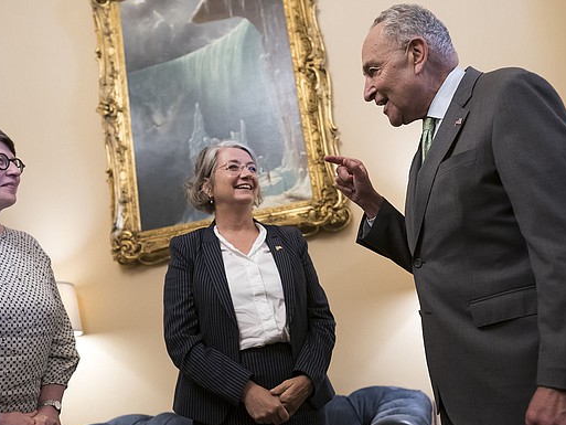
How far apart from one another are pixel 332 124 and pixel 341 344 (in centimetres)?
123

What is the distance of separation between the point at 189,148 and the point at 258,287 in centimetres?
198

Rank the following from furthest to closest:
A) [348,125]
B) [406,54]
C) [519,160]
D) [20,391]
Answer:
[348,125] > [20,391] > [406,54] > [519,160]

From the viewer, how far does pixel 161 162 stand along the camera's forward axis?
166 inches

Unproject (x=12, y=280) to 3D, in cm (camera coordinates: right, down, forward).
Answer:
(-90, 23, 230)

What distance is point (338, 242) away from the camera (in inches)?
152

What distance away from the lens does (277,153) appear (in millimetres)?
3995

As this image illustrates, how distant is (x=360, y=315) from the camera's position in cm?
377

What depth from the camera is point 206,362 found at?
2.23 meters

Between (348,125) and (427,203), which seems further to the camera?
(348,125)

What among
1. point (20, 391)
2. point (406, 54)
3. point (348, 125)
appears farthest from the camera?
point (348, 125)

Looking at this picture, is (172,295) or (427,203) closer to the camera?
(427,203)

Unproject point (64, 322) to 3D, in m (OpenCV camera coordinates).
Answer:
(-0.81, 0.41, 2.57)

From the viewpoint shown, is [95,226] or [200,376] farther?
[95,226]

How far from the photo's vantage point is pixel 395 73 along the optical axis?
72.5 inches

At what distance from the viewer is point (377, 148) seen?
3.88m

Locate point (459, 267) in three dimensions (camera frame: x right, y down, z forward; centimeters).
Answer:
(40, 12, 158)

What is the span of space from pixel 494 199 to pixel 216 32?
305cm

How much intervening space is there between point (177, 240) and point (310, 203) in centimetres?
145

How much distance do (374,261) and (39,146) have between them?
7.59 feet

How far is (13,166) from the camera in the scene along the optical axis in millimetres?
2508

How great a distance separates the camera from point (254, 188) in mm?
2626

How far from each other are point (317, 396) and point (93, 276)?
2.32 meters
